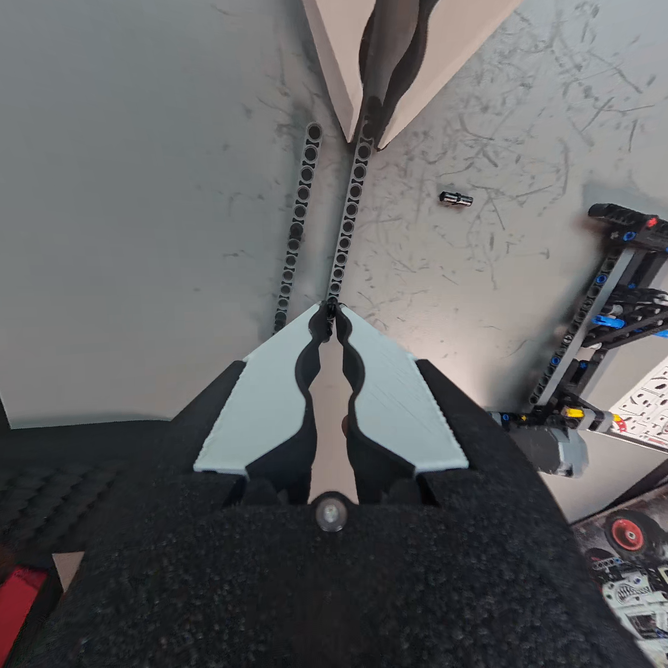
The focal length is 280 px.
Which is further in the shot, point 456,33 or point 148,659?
point 456,33

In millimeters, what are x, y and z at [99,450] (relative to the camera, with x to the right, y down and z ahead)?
(-151, 75, 181)

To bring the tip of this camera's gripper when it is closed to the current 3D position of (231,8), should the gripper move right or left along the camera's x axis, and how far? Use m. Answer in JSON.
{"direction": "left", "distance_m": 0.038}

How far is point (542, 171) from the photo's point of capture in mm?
143

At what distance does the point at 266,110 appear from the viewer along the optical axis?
0.119 meters

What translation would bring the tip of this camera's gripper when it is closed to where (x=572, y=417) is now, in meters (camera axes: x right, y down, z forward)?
(0.152, 0.067, 0.026)

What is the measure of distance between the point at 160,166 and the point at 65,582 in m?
0.406

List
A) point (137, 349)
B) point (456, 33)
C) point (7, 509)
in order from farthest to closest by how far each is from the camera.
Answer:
point (7, 509)
point (137, 349)
point (456, 33)

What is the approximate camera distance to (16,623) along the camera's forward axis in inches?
22.48

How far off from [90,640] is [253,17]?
0.174 metres

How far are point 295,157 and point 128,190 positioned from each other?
0.078m

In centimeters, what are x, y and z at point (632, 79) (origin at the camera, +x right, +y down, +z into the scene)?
(13.6, -11.6, 12.8)

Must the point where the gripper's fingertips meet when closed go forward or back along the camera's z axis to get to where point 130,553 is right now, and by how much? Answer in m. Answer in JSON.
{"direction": "back", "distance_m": 0.103}

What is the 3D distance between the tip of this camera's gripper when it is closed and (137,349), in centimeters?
12.0

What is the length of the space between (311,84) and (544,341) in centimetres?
20.9

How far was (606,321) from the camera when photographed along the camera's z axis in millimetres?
160

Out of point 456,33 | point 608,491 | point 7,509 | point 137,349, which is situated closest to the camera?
point 456,33

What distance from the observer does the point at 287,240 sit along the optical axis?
14.6 cm

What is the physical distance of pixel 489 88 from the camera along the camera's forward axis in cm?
12.4

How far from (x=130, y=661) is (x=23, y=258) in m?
0.178

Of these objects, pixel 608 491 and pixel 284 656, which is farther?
pixel 608 491

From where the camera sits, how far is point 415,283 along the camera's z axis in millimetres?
167

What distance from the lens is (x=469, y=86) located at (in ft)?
0.403

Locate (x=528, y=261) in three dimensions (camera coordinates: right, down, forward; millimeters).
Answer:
(116, -43, 167)

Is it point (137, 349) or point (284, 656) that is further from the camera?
point (137, 349)

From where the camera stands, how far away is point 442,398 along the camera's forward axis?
81 mm

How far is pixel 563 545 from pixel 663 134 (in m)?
0.206
